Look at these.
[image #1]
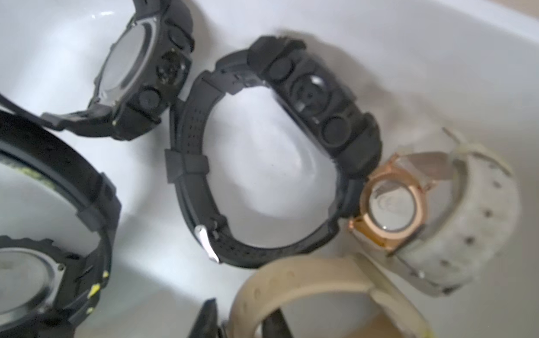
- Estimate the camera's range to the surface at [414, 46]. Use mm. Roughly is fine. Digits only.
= 94
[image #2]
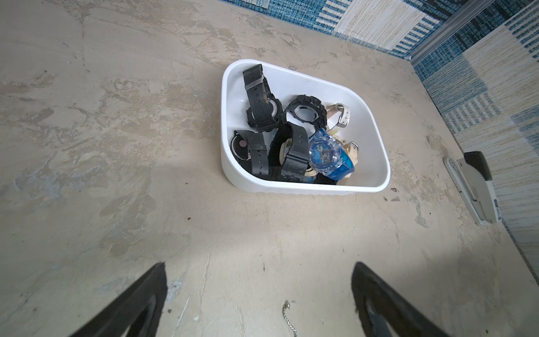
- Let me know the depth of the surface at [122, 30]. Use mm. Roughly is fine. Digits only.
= 269
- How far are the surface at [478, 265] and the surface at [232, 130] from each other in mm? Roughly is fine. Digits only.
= 524
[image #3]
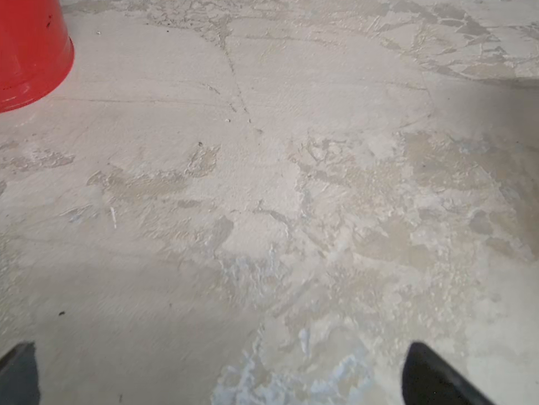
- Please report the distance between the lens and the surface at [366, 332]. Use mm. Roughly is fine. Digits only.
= 178
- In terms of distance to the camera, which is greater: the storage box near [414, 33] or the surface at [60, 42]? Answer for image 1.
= surface at [60, 42]
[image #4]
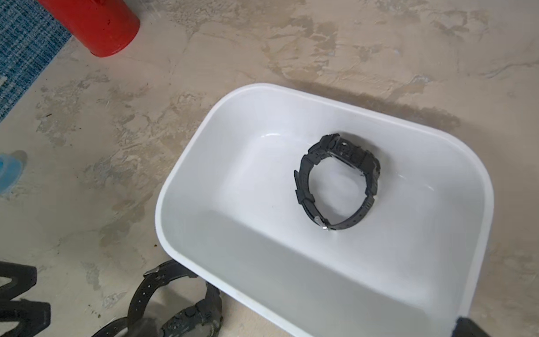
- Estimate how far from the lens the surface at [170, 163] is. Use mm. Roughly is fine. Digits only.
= 377
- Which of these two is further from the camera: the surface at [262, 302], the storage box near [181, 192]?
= storage box near [181, 192]
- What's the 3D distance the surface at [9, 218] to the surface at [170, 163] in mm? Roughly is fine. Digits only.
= 229
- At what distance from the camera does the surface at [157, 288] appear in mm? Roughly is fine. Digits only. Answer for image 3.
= 170
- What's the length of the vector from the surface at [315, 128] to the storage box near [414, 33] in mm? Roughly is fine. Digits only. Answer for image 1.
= 38
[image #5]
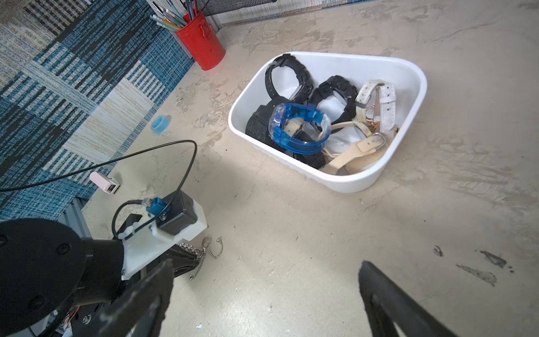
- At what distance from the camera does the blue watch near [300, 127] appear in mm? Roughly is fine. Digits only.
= 266
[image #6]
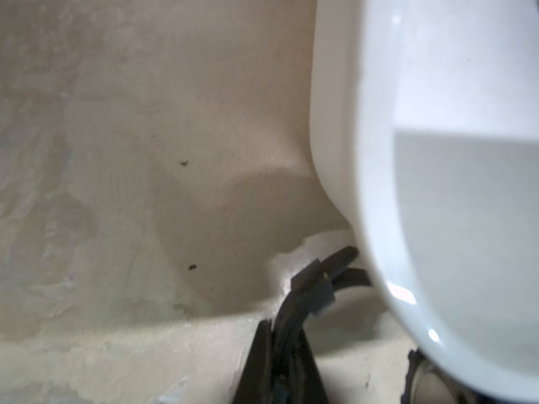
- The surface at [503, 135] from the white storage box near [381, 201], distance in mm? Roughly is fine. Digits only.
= 106
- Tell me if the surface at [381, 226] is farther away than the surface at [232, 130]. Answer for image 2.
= yes
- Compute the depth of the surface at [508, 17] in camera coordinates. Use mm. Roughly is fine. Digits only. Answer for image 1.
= 80
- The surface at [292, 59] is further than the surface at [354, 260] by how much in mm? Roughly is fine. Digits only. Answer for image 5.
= 110
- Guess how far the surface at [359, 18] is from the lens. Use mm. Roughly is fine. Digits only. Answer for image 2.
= 515
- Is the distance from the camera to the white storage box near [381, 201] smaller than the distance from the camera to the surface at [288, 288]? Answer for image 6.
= yes
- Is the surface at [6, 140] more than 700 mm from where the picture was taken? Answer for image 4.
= no
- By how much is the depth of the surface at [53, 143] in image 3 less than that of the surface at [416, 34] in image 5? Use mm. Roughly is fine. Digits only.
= 117
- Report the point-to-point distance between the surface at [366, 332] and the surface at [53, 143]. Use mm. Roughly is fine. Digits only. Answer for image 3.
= 185
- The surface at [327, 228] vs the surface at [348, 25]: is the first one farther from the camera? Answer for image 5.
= no
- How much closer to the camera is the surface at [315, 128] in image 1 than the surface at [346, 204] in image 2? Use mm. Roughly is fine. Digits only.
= 203
